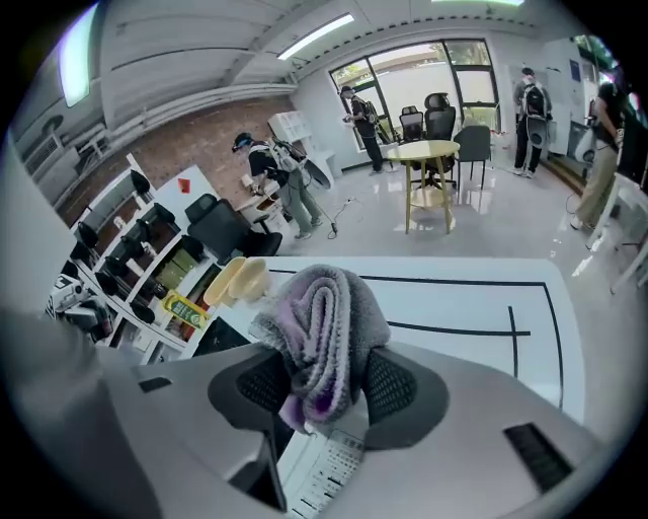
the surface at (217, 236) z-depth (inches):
53.7
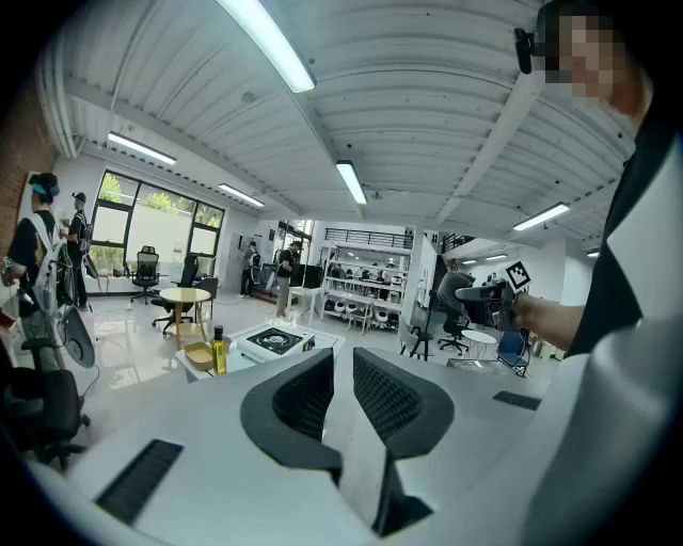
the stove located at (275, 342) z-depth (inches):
30.9
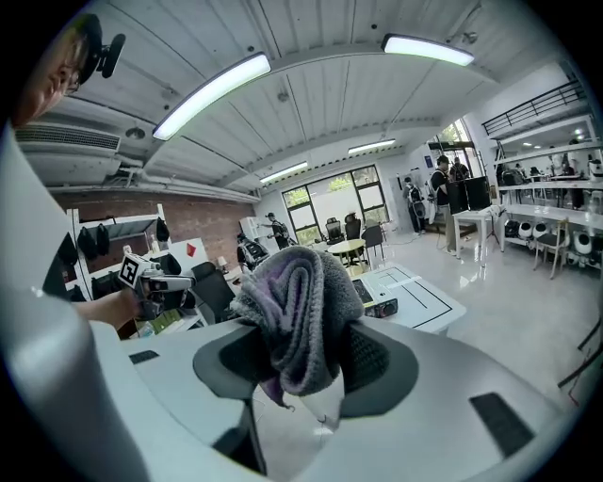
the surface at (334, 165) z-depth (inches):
177.1
